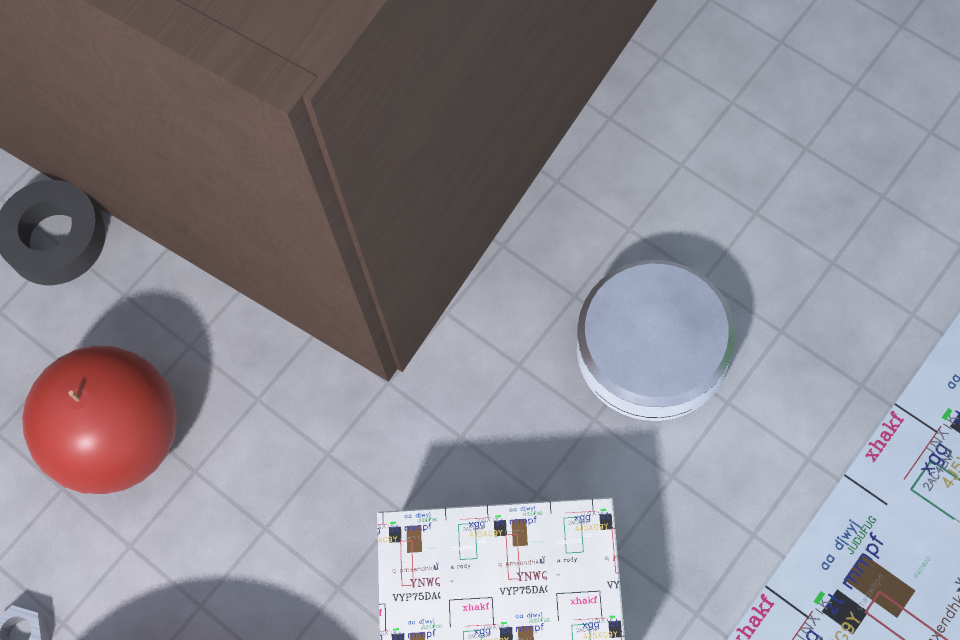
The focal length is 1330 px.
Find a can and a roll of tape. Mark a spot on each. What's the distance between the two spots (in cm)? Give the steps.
Can: pixel (654, 340), depth ≈ 71.4 cm
Roll of tape: pixel (66, 253), depth ≈ 76.9 cm
Offset in the image plane ≈ 33.7 cm
Depth offset = 76.9 − 71.4 = 5.5 cm
Total distance = √(offset in the image plane² + depth offset²) = √(33.7² + 5.5²) = 34.1 cm
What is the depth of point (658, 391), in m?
0.703
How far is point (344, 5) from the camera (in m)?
0.484
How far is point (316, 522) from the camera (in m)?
0.724
